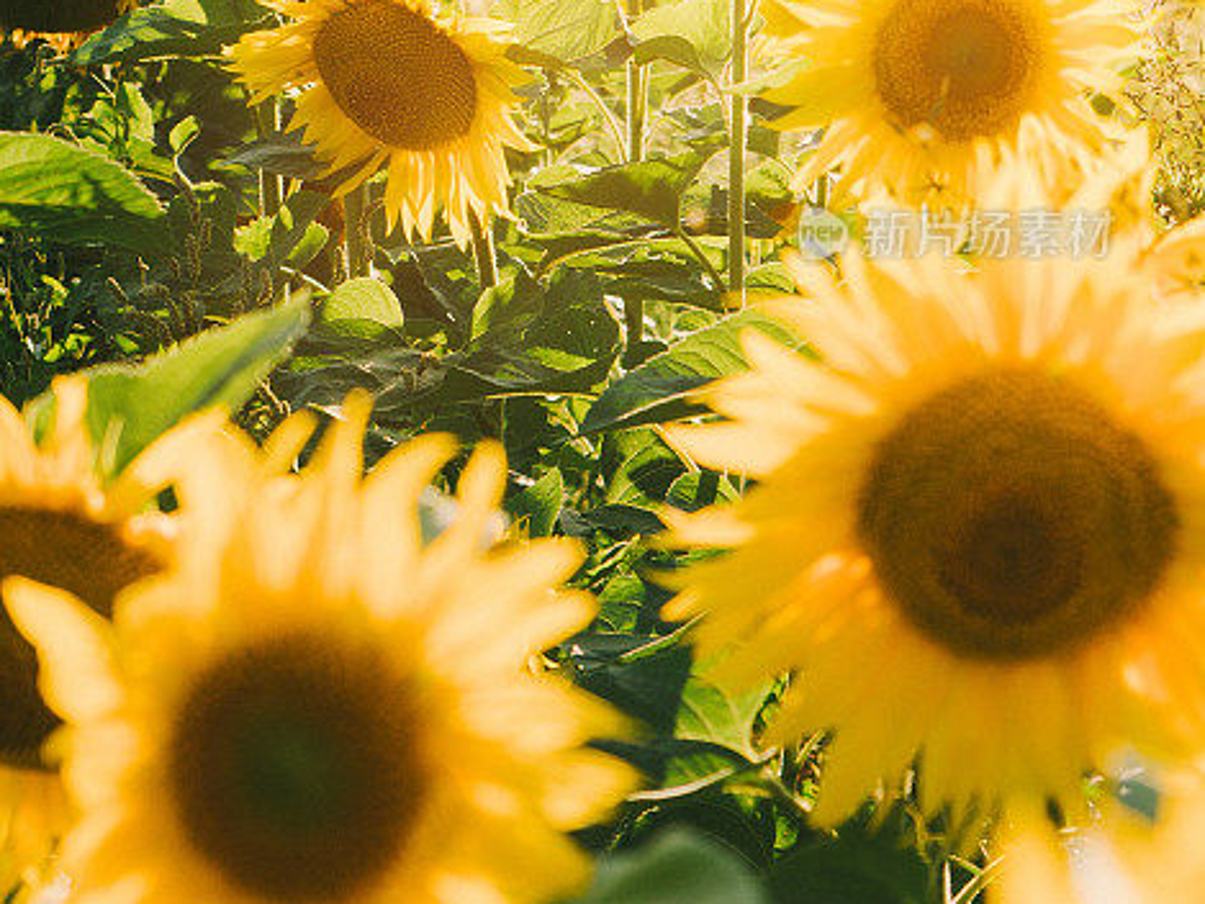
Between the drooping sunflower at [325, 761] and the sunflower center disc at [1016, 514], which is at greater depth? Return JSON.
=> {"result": "sunflower center disc"}
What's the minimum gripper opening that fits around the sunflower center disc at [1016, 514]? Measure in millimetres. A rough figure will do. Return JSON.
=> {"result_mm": 102}
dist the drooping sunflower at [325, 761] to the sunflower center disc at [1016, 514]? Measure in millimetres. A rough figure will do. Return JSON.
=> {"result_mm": 264}
